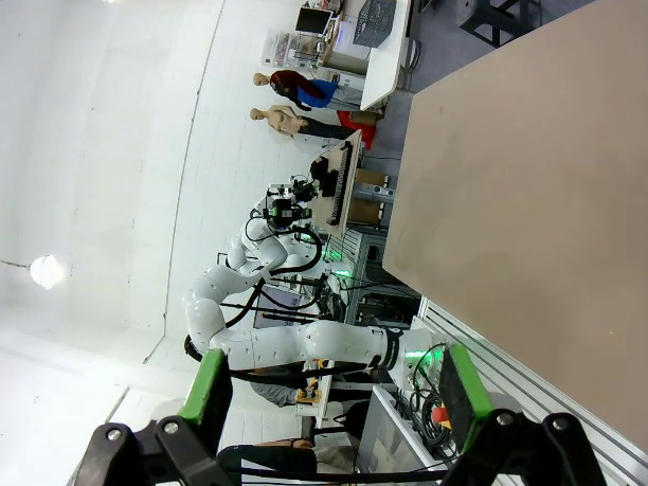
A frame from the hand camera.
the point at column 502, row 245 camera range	64.5 centimeters
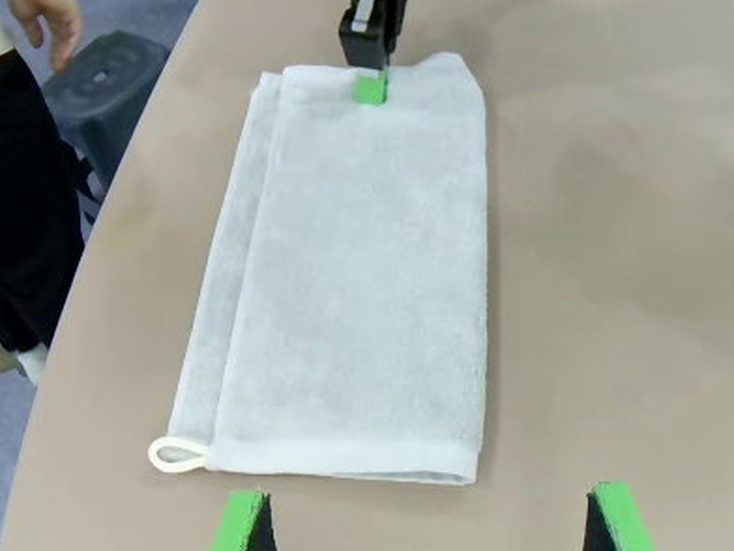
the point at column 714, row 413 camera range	36.4 centimeters
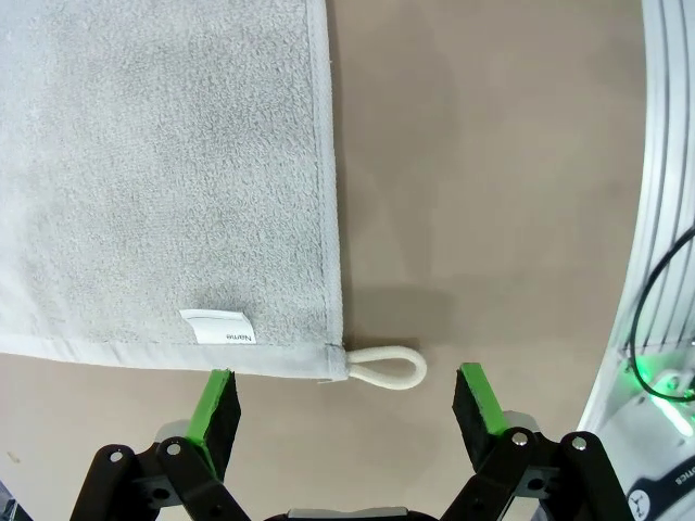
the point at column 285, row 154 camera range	14.8 centimeters
